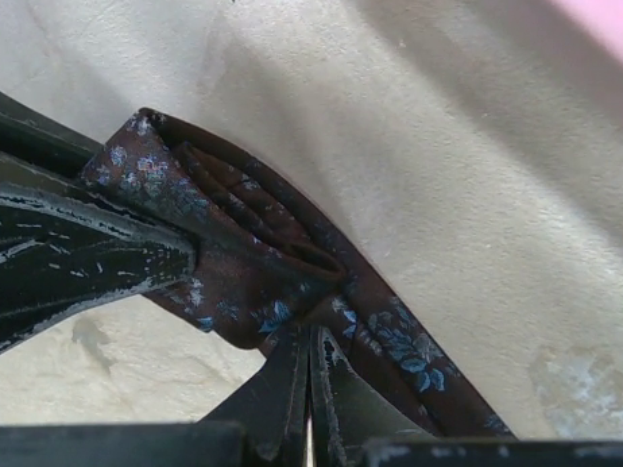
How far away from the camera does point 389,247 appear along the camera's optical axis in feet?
0.499

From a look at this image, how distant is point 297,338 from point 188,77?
8.7cm

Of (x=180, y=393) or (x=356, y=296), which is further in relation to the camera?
(x=180, y=393)

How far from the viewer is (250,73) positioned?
0.521 feet

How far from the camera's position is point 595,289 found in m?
0.136

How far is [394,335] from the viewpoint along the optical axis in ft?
0.494

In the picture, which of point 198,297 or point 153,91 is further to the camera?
point 153,91

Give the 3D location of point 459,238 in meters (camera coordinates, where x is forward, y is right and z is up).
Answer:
(0.145, 0.040, -0.001)

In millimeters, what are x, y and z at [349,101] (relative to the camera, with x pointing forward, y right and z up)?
(150, 11, 36)

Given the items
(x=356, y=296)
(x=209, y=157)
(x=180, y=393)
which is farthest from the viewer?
(x=180, y=393)

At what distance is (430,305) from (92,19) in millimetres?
139

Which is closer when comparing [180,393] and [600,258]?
[600,258]

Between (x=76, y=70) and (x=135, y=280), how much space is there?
94mm

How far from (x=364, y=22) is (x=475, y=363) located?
9.9 cm

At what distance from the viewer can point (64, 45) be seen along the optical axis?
17.9 cm

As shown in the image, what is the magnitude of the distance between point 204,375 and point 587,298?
0.121 meters

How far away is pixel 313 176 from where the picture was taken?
157mm

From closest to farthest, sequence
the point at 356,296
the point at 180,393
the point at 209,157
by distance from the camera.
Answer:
1. the point at 209,157
2. the point at 356,296
3. the point at 180,393

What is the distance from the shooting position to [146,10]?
6.58 inches

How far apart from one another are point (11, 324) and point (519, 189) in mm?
125

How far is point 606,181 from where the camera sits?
0.433ft

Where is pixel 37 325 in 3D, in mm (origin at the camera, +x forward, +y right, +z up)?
(112, -59, -20)

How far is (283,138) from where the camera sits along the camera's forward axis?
0.158 metres
